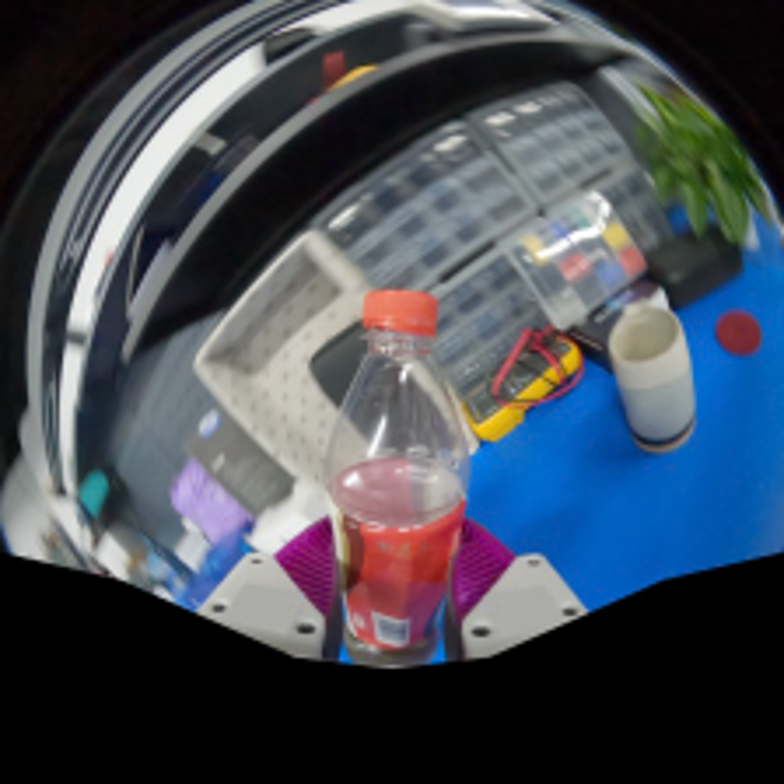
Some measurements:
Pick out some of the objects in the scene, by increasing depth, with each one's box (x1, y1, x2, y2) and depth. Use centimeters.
- purple cloth: [452, 518, 514, 623], 9.8 cm
- black box: [567, 276, 668, 371], 31.3 cm
- clear plastic organizer box: [500, 192, 648, 329], 32.2 cm
- yellow multimeter: [462, 336, 584, 441], 35.7 cm
- clear plastic organizer box: [315, 122, 536, 290], 37.0 cm
- clear plastic organizer box: [434, 248, 546, 399], 41.6 cm
- beige plastic basket: [196, 231, 368, 483], 44.3 cm
- purple cloth: [172, 458, 252, 542], 50.1 cm

